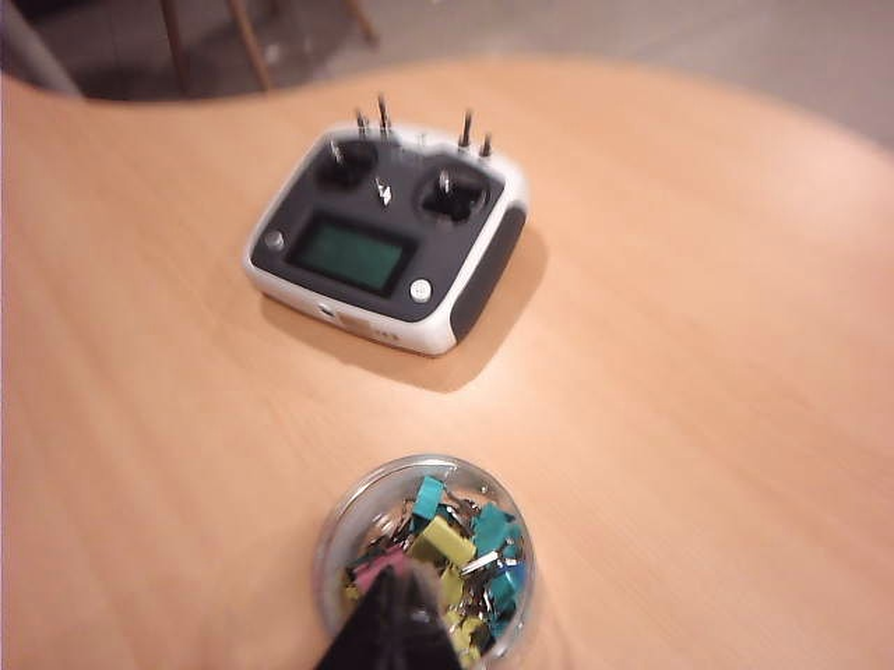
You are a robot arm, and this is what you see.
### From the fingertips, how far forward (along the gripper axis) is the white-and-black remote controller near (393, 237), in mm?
317 millimeters or so.

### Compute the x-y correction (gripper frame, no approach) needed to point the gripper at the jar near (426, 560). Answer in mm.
The alignment correction needed for the jar near (426, 560) in the gripper's own frame is 8 millimeters left and 172 millimeters down.

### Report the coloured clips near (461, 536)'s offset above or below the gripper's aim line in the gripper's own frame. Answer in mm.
In the gripper's own frame, the vertical correction needed to align with the coloured clips near (461, 536) is 164 millimeters down.

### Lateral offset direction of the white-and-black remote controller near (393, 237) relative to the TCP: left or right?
For the white-and-black remote controller near (393, 237), it's left.

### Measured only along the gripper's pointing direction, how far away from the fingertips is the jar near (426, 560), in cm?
Something like 14.2 centimeters.

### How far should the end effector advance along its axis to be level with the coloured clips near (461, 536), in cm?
Close to 14.9 centimeters.

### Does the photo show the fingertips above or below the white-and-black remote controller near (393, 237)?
In the photo, the fingertips are below the white-and-black remote controller near (393, 237).

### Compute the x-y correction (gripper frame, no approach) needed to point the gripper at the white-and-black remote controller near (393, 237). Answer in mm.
The gripper should go 38 millimeters left and 79 millimeters down.

